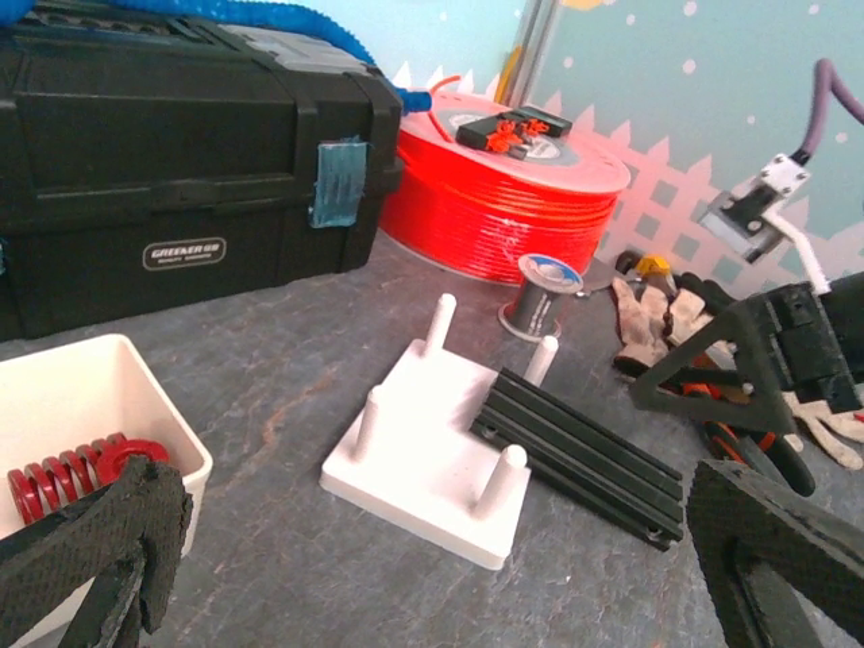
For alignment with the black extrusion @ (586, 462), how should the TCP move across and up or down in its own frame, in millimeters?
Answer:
right by 97, down by 165
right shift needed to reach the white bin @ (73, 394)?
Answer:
no
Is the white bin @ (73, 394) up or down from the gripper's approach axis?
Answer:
down
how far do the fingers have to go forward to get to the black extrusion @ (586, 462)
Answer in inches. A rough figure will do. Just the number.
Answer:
8
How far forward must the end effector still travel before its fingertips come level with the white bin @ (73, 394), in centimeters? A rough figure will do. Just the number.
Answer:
16
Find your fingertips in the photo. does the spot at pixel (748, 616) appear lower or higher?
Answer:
lower
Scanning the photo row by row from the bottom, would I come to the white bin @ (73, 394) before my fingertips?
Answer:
no
